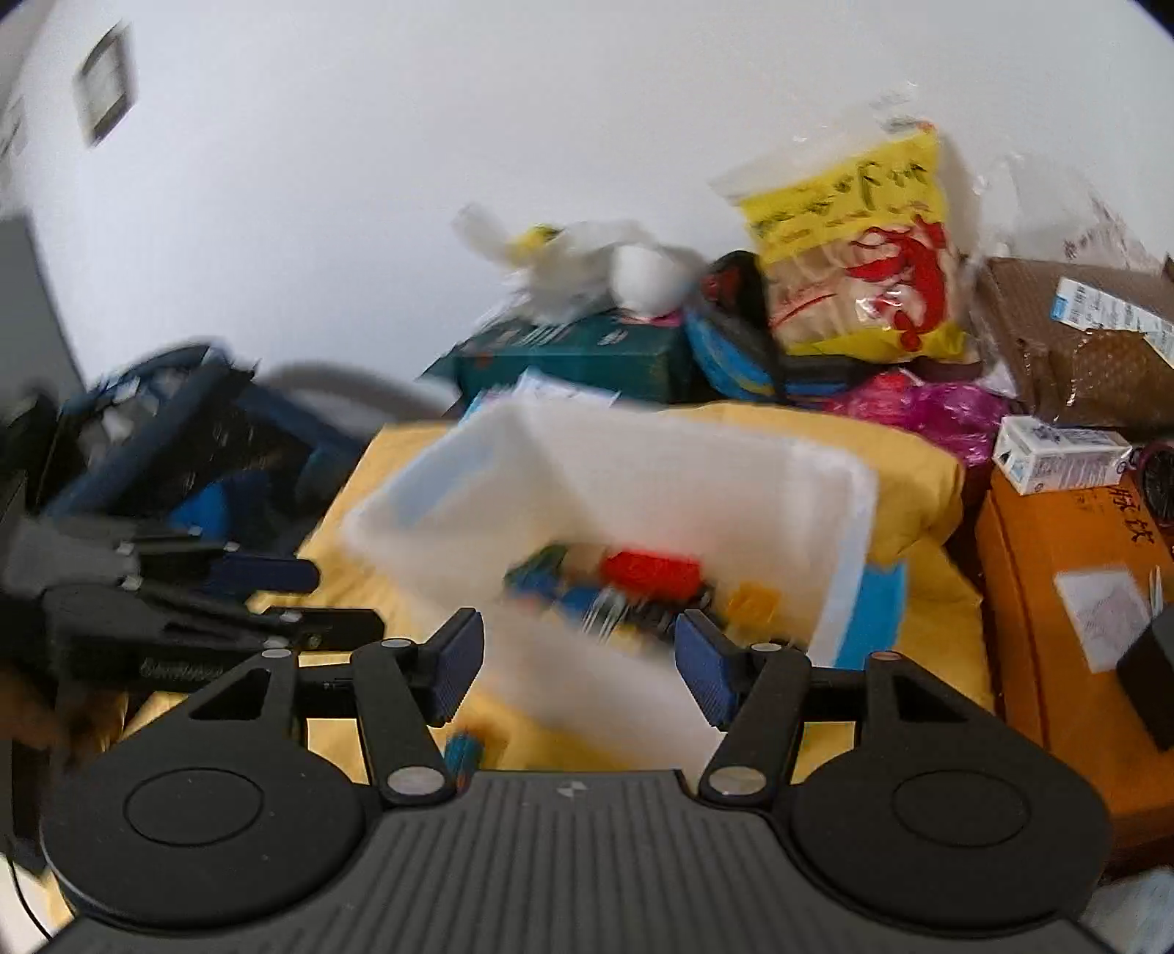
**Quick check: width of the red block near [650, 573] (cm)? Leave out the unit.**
3.5

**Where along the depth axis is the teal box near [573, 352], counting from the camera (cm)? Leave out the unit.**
58.1

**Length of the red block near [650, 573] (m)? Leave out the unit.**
0.081

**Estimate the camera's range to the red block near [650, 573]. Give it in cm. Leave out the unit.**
38.7

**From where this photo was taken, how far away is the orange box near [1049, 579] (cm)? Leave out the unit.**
24.3

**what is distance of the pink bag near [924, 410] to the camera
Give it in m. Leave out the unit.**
0.424

